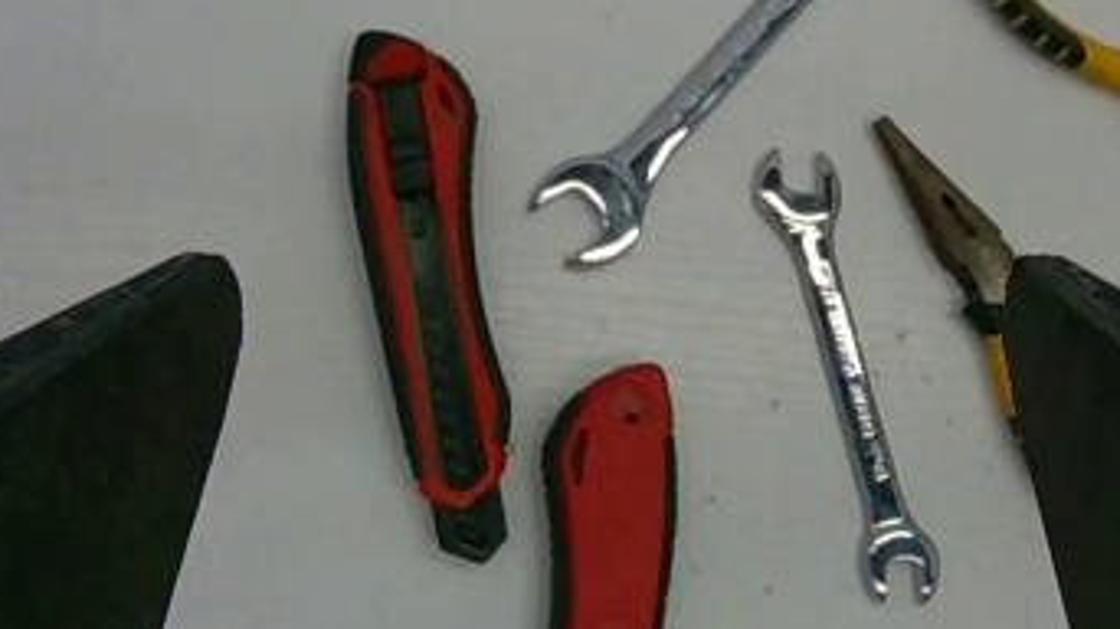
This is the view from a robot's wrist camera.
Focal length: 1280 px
If the arm must stay on the far side of the small wrench seen at (800, 214) from the red-black utility knife seen at (407, 99), which side of the small wrench seen at (800, 214) should it be on, right or left?
A. right B. left
Answer:
A
To guard the small wrench seen at (800, 214) against a sideways collision with the red-black utility knife seen at (407, 99), on which side of the small wrench seen at (800, 214) should a bumper go, left or right?
A. right B. left
Answer:
B
